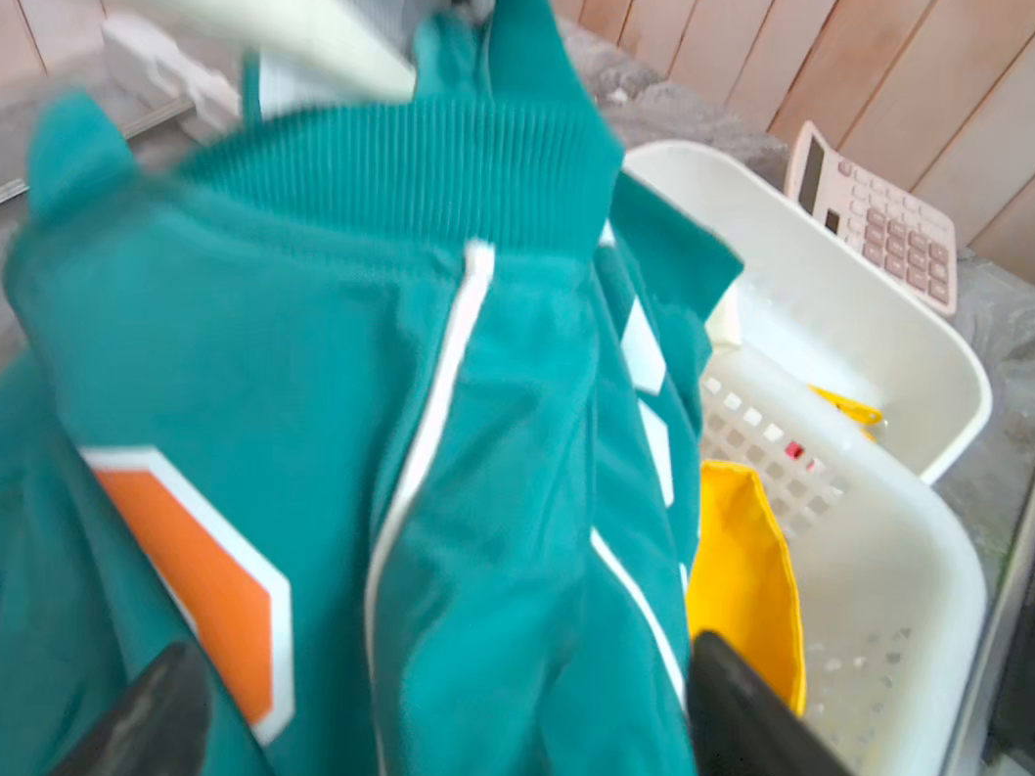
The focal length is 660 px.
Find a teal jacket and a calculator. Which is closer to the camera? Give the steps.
Teal jacket: pixel (335, 436), depth ~ 12.8 cm
Calculator: pixel (902, 233), depth ~ 51.5 cm
Compare the depths: 12.8 < 51.5
Closer: teal jacket
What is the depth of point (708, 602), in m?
0.269
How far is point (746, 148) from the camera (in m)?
0.597
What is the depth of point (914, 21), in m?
0.550
